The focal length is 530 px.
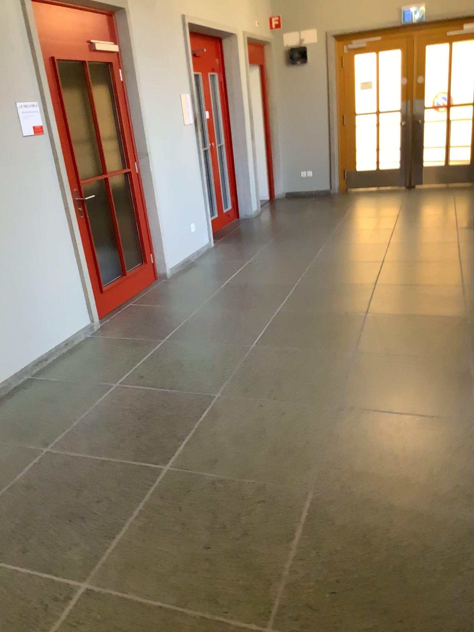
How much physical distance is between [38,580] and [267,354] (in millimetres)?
1942

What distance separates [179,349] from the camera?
374 cm

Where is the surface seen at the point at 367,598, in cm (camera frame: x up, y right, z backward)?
(-92, 43, -175)

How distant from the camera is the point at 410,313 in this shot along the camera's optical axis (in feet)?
12.8

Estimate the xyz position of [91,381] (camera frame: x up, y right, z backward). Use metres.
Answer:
(-0.42, -0.93, -3.40)

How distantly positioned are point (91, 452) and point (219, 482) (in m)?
0.72

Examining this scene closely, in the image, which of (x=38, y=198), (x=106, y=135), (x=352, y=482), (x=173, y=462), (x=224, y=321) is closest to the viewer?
(x=352, y=482)

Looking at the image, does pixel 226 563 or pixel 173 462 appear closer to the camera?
pixel 226 563

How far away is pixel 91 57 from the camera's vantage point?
424 cm

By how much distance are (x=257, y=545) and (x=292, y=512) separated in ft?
0.71

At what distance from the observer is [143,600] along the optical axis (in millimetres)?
1833

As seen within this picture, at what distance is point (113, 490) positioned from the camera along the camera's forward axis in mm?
2390

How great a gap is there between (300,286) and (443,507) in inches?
111

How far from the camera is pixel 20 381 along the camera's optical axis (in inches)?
136

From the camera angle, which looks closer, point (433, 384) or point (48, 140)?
point (433, 384)

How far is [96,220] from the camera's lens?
4406 millimetres

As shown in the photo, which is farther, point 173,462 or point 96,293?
point 96,293

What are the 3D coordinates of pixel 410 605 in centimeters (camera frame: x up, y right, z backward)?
(-93, 55, -171)

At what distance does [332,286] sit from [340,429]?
7.17 ft

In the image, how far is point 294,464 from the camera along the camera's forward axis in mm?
2437

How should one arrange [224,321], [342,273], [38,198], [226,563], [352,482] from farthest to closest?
[342,273]
[224,321]
[38,198]
[352,482]
[226,563]

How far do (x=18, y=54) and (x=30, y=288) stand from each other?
59.4 inches

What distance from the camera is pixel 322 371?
3202 millimetres
